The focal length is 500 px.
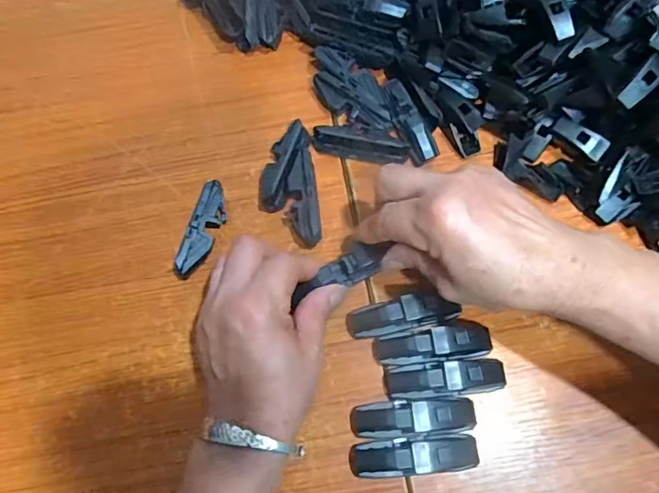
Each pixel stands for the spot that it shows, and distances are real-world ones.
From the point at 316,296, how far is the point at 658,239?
24.7 cm

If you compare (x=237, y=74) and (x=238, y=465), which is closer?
(x=238, y=465)

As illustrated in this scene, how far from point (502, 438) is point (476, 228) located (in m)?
0.14

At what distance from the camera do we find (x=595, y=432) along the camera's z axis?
317mm

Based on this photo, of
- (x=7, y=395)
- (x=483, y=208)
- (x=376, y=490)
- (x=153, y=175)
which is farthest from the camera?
(x=153, y=175)

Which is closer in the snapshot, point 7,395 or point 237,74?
point 7,395

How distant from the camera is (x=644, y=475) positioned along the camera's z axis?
1.007 ft

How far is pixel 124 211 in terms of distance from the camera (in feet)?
1.27

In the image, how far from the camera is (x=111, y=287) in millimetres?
367

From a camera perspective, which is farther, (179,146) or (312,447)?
(179,146)

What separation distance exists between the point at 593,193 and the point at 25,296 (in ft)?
1.38

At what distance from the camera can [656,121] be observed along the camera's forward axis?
344 mm

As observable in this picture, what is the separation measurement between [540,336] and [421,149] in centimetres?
15.7

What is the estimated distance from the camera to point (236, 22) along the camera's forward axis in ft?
1.34

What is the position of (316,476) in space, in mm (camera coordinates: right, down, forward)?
(-8, 145, 313)

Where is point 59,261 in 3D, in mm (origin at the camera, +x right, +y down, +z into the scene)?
(-204, 12, 376)

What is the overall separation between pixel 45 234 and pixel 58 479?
17.7 cm

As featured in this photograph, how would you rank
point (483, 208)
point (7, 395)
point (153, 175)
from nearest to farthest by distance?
1. point (483, 208)
2. point (7, 395)
3. point (153, 175)

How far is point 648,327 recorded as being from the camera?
0.25m

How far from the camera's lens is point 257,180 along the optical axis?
39.0 centimetres

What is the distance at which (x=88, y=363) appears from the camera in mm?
345

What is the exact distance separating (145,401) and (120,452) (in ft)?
0.11

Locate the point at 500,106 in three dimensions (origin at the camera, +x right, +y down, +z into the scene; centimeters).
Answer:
(13.1, -10.7, 37.9)
